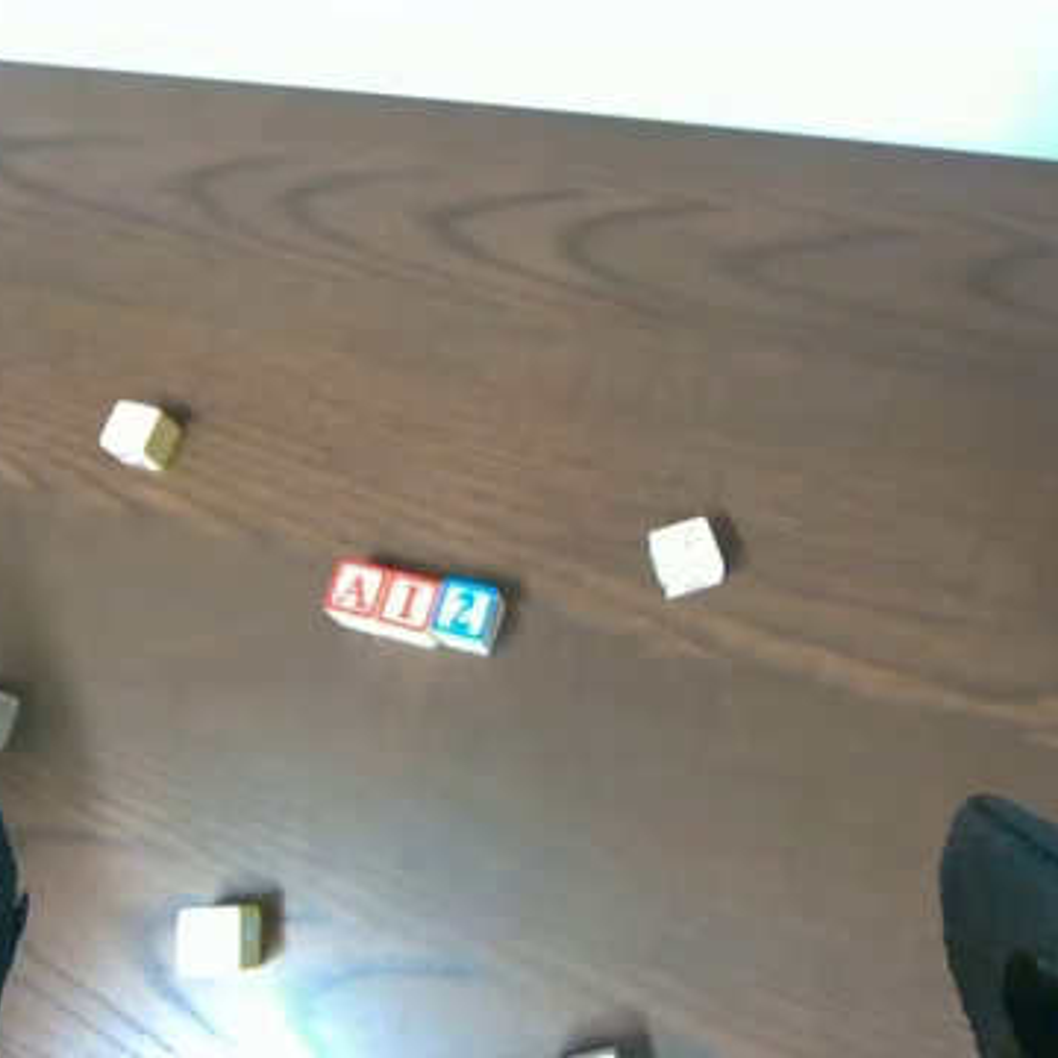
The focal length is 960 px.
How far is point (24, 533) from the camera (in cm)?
61.2
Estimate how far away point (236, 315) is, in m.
0.64
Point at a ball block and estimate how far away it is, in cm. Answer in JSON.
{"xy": [216, 930], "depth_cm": 46.6}
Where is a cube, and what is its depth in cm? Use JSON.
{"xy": [142, 436], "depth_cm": 58.4}
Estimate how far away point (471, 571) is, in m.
0.54
